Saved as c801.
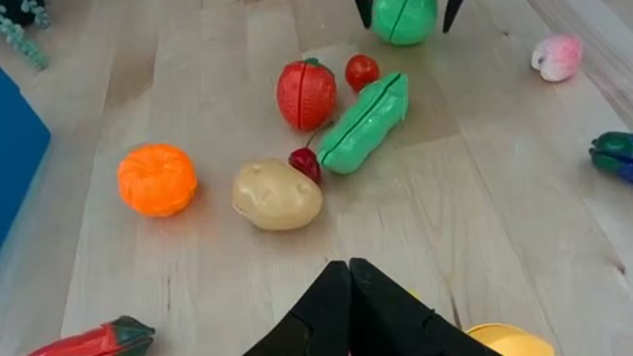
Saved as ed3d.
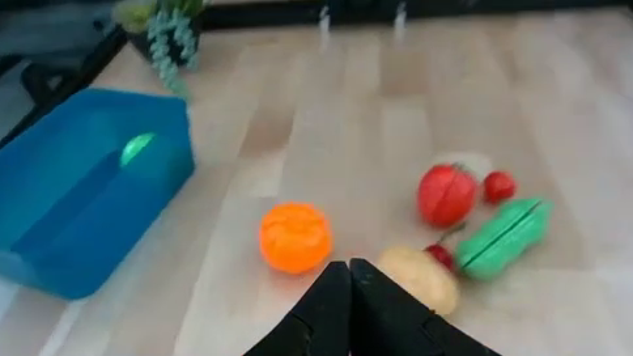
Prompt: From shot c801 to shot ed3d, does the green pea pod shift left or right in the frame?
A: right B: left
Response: A

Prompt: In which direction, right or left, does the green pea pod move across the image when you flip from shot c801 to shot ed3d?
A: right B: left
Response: A

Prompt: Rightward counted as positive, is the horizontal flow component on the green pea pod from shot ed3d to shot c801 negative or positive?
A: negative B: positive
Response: A

